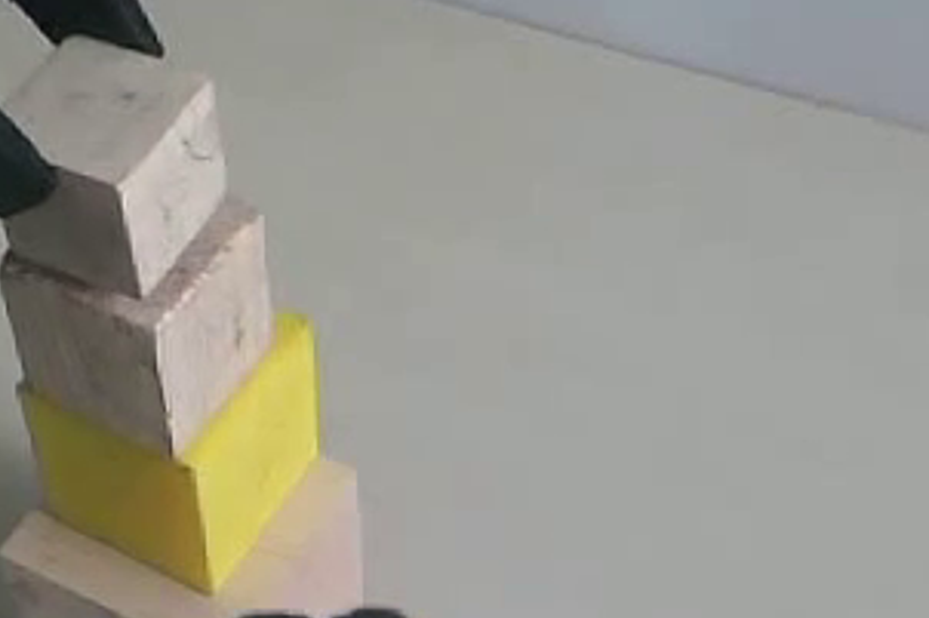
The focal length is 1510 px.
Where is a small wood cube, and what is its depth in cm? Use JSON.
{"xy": [127, 124], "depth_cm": 35.1}
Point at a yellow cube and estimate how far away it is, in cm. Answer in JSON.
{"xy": [189, 515], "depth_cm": 41.3}
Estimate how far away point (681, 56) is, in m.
0.74
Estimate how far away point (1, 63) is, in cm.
78.3
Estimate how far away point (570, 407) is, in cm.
59.0
